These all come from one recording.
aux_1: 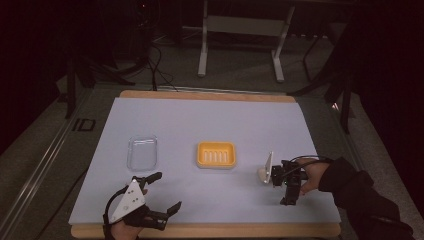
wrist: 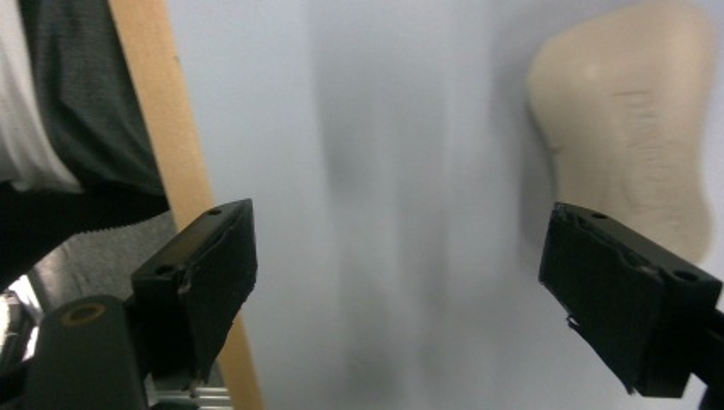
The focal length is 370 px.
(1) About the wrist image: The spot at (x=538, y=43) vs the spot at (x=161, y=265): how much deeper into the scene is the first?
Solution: Roughly 7.2 cm.
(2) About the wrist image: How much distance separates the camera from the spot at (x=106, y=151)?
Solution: Estimated at 21.8 cm.
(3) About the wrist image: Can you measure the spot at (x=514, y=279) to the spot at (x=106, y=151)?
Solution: Roughly 23.5 cm.
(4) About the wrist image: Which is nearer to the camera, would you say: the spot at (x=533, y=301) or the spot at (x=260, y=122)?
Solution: The spot at (x=260, y=122) is in front.
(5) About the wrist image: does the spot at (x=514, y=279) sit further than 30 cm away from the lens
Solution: nope
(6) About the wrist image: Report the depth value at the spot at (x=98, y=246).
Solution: Around 80.3 cm.
